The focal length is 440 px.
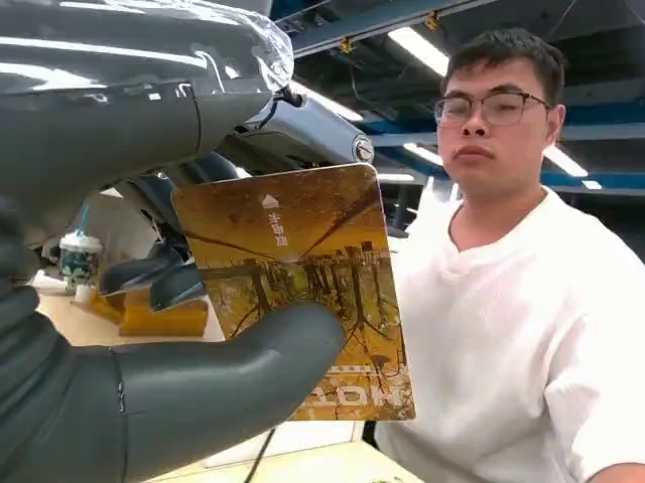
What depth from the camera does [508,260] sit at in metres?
0.59

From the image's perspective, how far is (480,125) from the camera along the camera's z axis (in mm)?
585

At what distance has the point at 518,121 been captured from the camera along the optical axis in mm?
579

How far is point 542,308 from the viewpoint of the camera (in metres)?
0.54

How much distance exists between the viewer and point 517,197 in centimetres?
62.6

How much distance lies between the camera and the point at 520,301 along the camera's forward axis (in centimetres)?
56.3

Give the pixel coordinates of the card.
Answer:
(302, 282)

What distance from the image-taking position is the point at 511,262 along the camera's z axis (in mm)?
588
